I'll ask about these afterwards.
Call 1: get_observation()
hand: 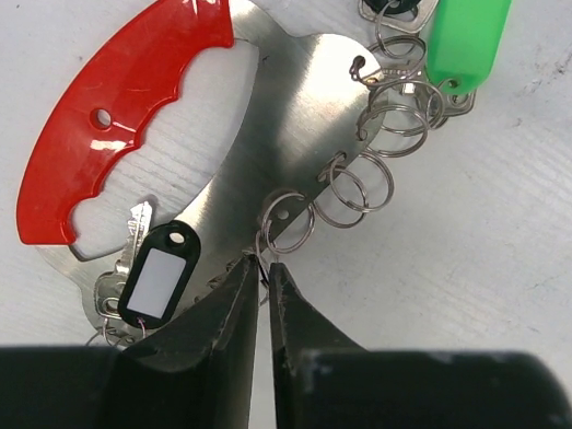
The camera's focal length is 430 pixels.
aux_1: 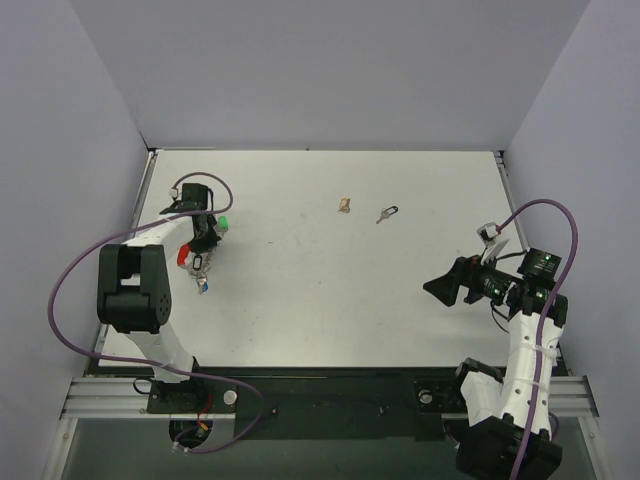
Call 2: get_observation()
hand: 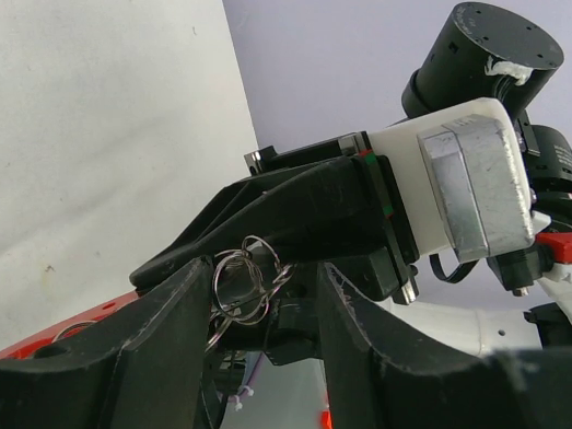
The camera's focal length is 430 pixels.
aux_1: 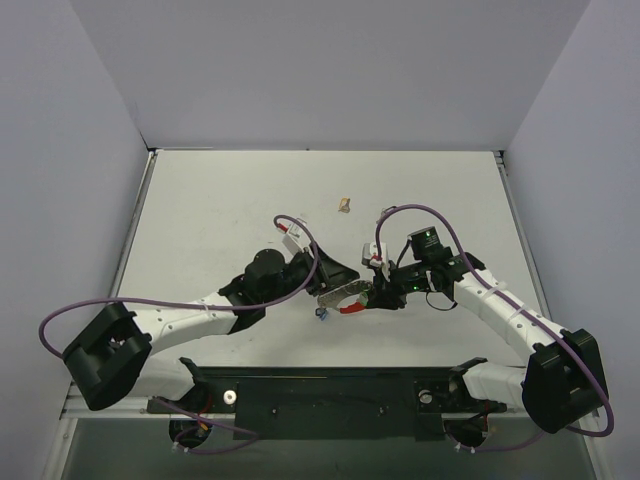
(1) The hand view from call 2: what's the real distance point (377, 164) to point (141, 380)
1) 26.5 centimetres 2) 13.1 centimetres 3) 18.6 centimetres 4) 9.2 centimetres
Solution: 2)
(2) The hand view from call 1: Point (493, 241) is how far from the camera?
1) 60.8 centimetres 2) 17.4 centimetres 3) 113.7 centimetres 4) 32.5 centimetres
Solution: 2)
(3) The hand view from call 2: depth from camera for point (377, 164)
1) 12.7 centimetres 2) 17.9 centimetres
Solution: 2)
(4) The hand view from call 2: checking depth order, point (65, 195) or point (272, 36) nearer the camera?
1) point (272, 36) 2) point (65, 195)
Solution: 2)
